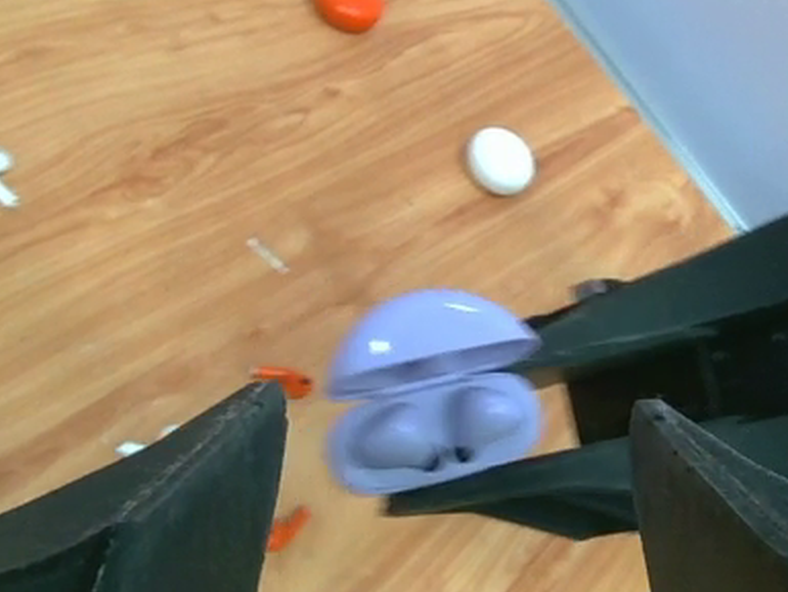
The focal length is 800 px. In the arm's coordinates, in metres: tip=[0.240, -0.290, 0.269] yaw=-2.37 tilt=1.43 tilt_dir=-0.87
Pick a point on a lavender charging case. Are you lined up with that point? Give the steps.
Lavender charging case: at (434, 418)
Spot straight below the gripper: (402, 443)
Offset right in the image ≈ 0.007 m
Offset up in the image ≈ 0.007 m
Image right, in the arm's axes = (cos(yaw), sin(yaw)) = (cos(-2.37), sin(-2.37)) = (-0.717, -0.697)
Image up, in the arm's axes = (-sin(yaw), cos(yaw)) = (0.697, -0.717)
Move = offset right × image right + offset up × image up = 0.007 × (-0.717, -0.697) + 0.007 × (0.697, -0.717) = (0.000, -0.010) m
Target = tip + move = (0.240, -0.290) + (0.000, -0.010) = (0.240, -0.300) m
Distance to move = √(0.000² + (-0.010)²) = 0.010 m
Lined up (within 0.02 m)? 0.010 < 0.02, so yes
